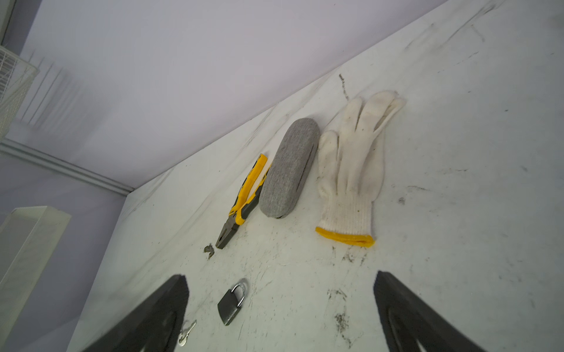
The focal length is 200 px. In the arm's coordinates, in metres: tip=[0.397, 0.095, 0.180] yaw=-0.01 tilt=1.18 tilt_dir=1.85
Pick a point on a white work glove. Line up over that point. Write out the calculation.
White work glove: pixel (351, 155)
Where the gripper would land: (366, 301)
Gap right in the image ≈ 0.026 m (measured parallel to the ground, though from here the point appears left of the landing spot)
Gap up in the image ≈ 0.151 m
Image right, in the arm's axes = (cos(yaw), sin(yaw)) = (cos(-0.01), sin(-0.01)) = (1.000, -0.010)
Image up, in the arm's axes = (-sin(yaw), cos(yaw)) = (0.010, 1.000)
Move = gap right × image right + gap up × image up = 0.026 × (1.000, -0.010) + 0.151 × (0.010, 1.000) = (0.028, 0.151) m
Target = tip + move = (0.397, 0.095) + (0.028, 0.151) = (0.425, 0.246) m
Distance to move = √(0.028² + 0.151²) = 0.154 m
Lined up to begin with (within 0.02 m)? 0.154 ≥ 0.02, so no
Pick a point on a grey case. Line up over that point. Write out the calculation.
Grey case: pixel (292, 162)
Where the gripper would land: (366, 301)
Gap right in the image ≈ -0.054 m
Gap up in the image ≈ 0.165 m
Image right, in the arm's axes = (cos(yaw), sin(yaw)) = (cos(-0.01), sin(-0.01)) = (1.000, -0.010)
Image up, in the arm's axes = (-sin(yaw), cos(yaw)) = (0.010, 1.000)
Move = gap right × image right + gap up × image up = -0.054 × (1.000, -0.010) + 0.165 × (0.010, 1.000) = (-0.052, 0.166) m
Target = tip + move = (0.397, 0.095) + (-0.052, 0.166) = (0.345, 0.261) m
Distance to move = √((-0.052)² + 0.166²) = 0.174 m
Lined up to begin with (within 0.02 m)? 0.174 ≥ 0.02, so no
